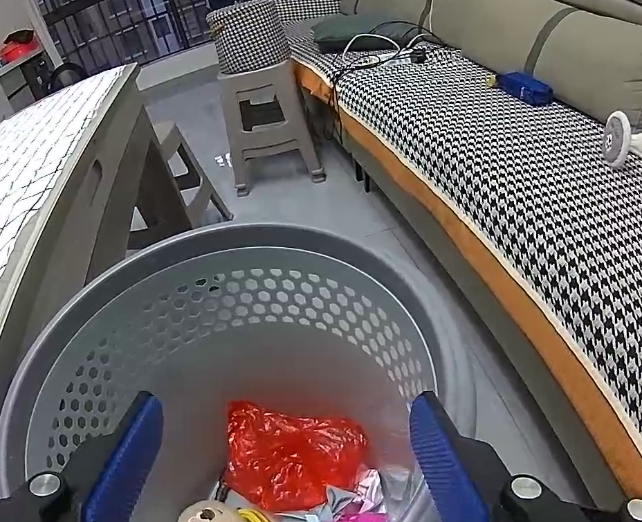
Would the point at (490, 134) be farther from the viewpoint than the point at (240, 116)? (yes/no)
No

Distance of the point at (178, 521) relative to the point at (501, 486) (meters)?
About 0.348 meters

Say the depth of the point at (390, 48). Answer in meters.
About 1.444 meters

Depth-wise, how much farther is the point at (337, 408) than the point at (501, 486) (meters)?
About 0.277 meters

Determine whether the point at (319, 136) or the point at (178, 521) is closer to the camera.
The point at (178, 521)

Compute the norm of the vector from the point at (490, 134) to the point at (319, 136). Answer in meters.
About 1.092 meters

The point at (240, 116) from the point at (337, 408), distance (meters)?
About 1.455 meters

